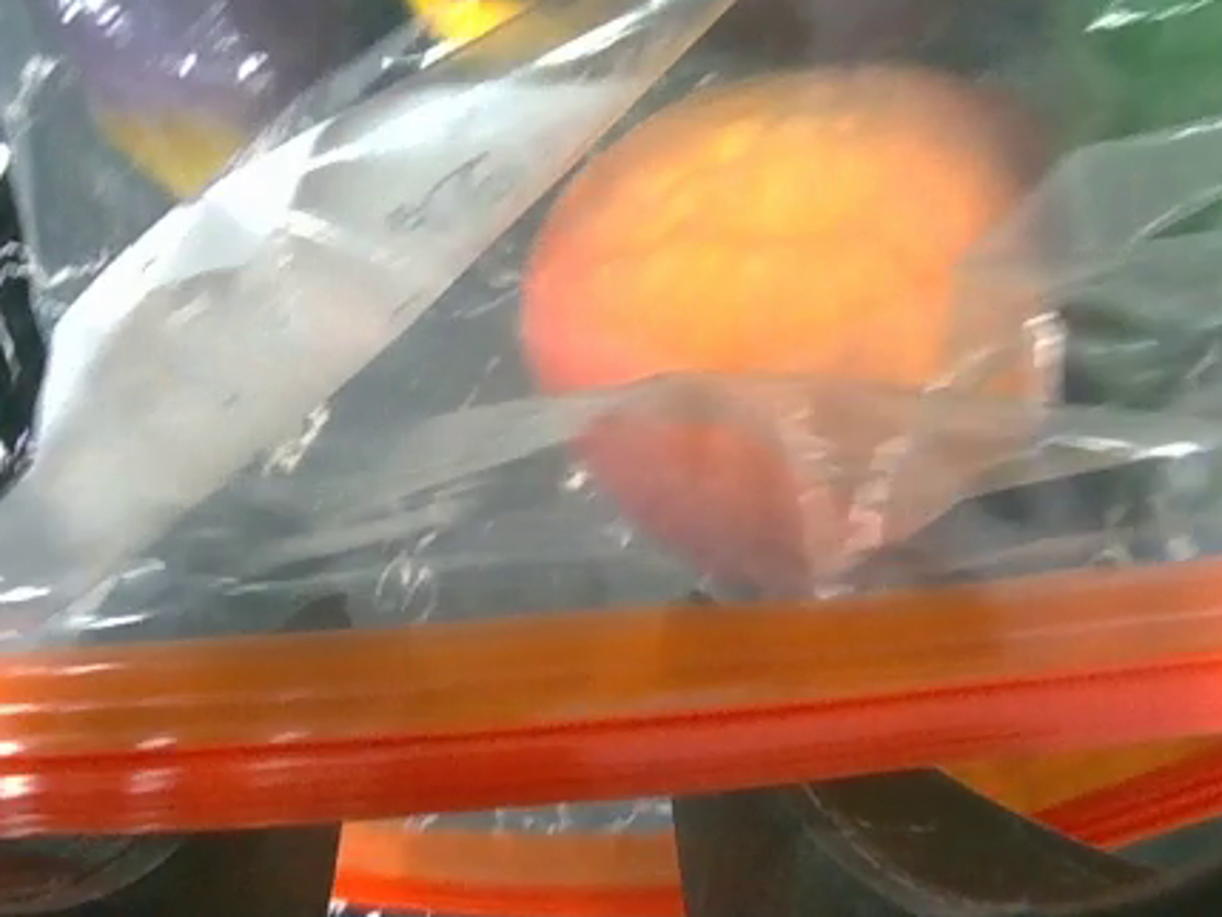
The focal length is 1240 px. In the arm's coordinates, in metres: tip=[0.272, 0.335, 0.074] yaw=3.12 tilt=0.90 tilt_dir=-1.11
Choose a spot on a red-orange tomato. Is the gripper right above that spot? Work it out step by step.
Red-orange tomato: at (764, 232)
Going straight down, the gripper lands at: (687, 544)
Offset right in the image ≈ 0.027 m
Offset up in the image ≈ 0.046 m
Image right, in the arm's axes = (cos(yaw), sin(yaw)) = (cos(3.12), sin(3.12)) = (-1.000, 0.022)
Image up, in the arm's axes = (-sin(yaw), cos(yaw)) = (-0.022, -1.000)
Move = offset right × image right + offset up × image up = 0.027 × (-1.000, 0.022) + 0.046 × (-0.022, -1.000) = (-0.028, -0.045) m
Goal = tip + move = (0.272, 0.335) + (-0.028, -0.045) = (0.244, 0.290) m
Distance to move = √((-0.028)² + (-0.045)²) = 0.053 m
Lined up (within 0.02 m)? 0.053 ≥ 0.02, so no
